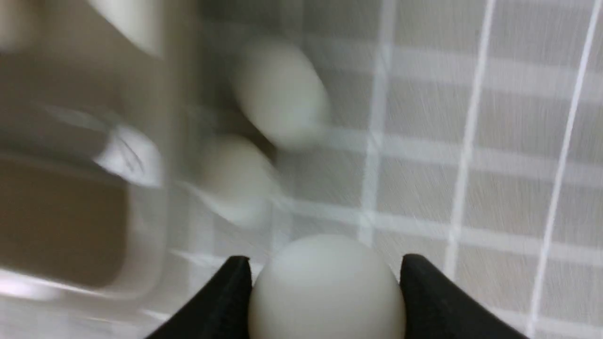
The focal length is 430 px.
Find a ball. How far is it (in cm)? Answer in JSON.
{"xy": [327, 293], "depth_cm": 9.4}
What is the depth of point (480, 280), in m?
0.242
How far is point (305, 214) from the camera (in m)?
0.249
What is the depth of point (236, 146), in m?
0.245
